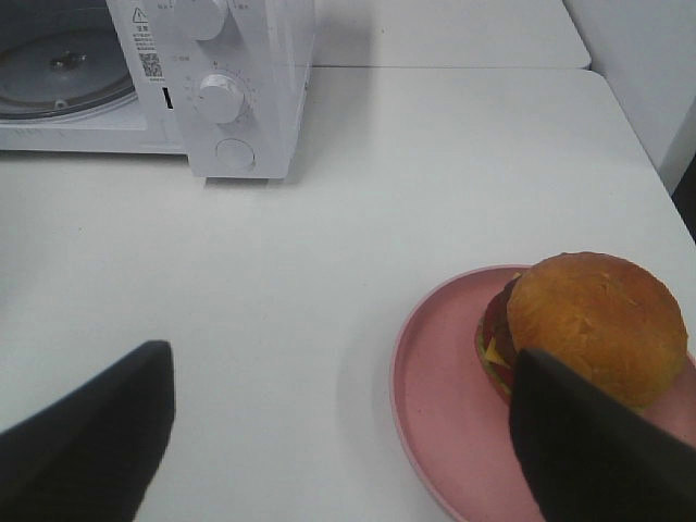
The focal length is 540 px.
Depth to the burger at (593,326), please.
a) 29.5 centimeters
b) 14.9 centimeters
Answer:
a
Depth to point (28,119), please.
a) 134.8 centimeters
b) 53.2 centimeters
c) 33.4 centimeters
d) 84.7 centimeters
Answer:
b
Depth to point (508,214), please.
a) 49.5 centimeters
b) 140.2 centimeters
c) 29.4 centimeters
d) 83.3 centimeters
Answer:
a
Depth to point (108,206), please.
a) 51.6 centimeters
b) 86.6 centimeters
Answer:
a
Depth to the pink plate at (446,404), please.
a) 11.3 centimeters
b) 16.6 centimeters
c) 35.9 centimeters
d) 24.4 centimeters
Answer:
c
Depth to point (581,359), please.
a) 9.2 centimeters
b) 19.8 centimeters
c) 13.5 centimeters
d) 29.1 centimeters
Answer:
d
